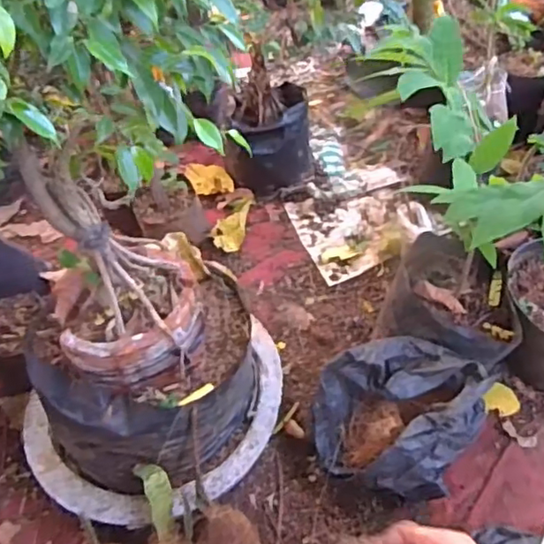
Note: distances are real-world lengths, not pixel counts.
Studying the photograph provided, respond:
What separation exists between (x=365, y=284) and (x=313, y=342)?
15.0 cm

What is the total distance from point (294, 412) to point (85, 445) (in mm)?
315

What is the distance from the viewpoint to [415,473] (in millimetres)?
761

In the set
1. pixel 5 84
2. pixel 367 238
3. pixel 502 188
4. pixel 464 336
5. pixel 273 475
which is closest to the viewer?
pixel 5 84

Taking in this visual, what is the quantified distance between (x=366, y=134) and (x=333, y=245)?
0.347m

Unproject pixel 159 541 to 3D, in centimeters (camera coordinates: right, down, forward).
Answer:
(-13.5, 31.8, 74.2)

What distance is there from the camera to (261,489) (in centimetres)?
86.0

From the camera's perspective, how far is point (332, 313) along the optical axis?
3.373ft

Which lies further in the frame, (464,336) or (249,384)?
(249,384)

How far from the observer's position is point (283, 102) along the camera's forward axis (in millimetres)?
1186

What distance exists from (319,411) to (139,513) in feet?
0.862

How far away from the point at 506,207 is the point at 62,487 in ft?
2.143

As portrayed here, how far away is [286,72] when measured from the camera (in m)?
1.573

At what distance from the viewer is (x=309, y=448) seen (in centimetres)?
89.0

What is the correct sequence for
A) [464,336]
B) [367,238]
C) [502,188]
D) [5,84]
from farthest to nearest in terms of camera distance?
1. [367,238]
2. [464,336]
3. [502,188]
4. [5,84]

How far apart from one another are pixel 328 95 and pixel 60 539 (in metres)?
1.098

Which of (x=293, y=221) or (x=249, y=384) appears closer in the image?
(x=249, y=384)

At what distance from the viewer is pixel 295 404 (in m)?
0.934

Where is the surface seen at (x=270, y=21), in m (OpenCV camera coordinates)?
(-0.002, -0.477, 1.067)

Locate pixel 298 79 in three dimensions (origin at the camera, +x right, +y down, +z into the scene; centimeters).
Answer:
(7.1, -52.3, 153.2)

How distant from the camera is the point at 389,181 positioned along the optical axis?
1.189 meters

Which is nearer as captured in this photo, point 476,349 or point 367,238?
point 476,349

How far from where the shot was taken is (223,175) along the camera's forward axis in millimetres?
1255
